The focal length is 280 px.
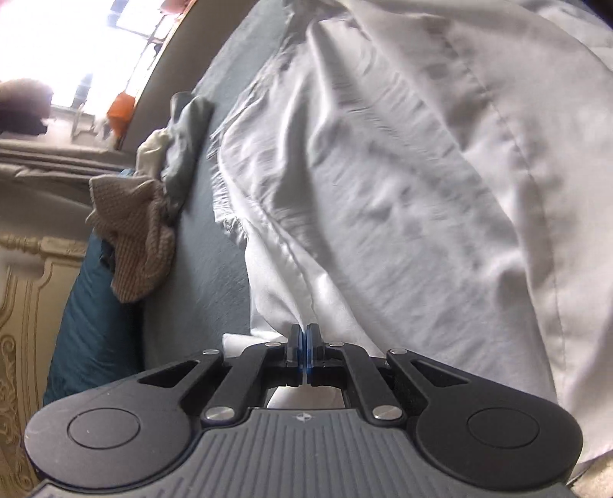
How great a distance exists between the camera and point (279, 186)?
29.4cm

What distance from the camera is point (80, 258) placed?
1.200 metres

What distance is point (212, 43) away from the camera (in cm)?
106.1

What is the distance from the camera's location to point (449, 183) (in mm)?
175

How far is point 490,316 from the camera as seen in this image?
0.486 feet

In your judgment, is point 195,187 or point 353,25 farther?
point 195,187

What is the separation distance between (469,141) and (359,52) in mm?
169

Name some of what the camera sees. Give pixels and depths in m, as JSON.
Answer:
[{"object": "brown knit garment", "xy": [134, 238], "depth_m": 0.646}]

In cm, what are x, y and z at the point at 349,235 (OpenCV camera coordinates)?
(3.8, -2.4, 23.5)

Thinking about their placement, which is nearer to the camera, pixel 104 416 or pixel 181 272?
pixel 104 416

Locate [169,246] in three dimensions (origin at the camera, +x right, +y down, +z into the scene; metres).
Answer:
(-0.290, -0.038, 0.570)

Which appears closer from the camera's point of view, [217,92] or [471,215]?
[471,215]

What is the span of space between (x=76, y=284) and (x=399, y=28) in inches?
45.93

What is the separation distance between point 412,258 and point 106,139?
199.8cm

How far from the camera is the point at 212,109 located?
555 millimetres

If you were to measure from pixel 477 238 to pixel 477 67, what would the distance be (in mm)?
135

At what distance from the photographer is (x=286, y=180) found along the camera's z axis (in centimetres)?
29.3

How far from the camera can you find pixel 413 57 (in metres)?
0.181
